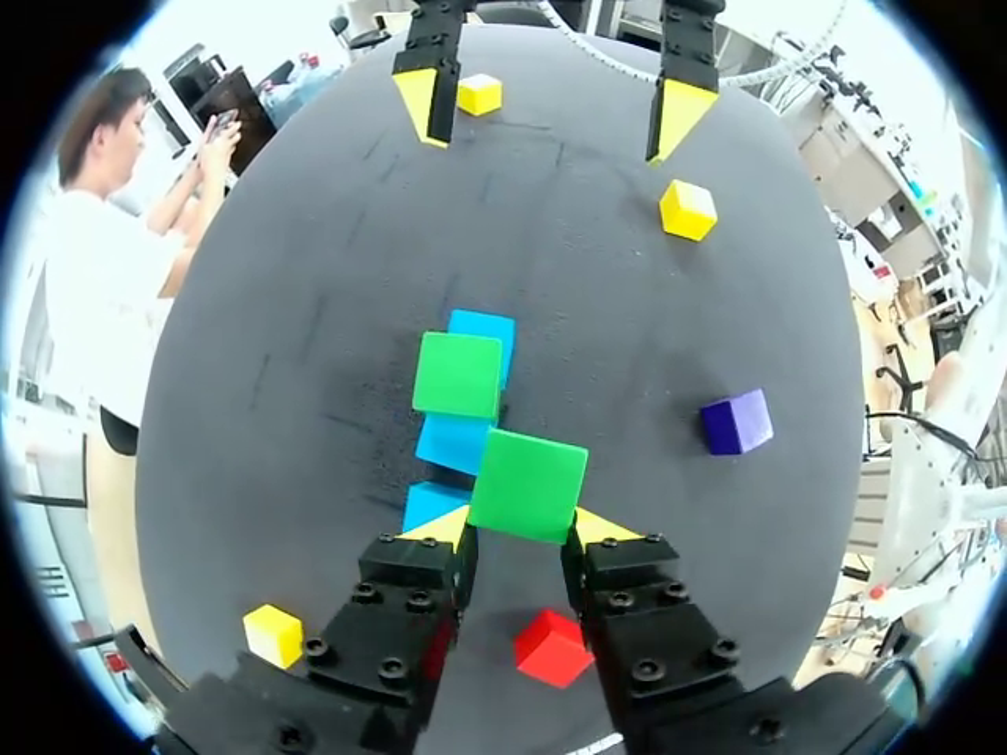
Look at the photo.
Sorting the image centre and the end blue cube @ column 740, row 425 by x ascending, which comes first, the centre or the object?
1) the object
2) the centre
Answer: 2) the centre
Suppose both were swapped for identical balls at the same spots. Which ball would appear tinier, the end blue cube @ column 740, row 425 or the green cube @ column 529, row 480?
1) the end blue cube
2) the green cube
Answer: 1) the end blue cube
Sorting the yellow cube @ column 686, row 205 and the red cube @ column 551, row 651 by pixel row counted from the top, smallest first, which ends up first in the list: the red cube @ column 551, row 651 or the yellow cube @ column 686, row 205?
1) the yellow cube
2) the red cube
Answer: 1) the yellow cube
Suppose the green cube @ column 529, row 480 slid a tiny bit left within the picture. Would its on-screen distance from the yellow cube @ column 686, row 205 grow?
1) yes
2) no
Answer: 1) yes
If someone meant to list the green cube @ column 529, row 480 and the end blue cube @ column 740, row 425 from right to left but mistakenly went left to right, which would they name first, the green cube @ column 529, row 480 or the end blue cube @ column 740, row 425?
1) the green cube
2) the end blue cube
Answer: 1) the green cube
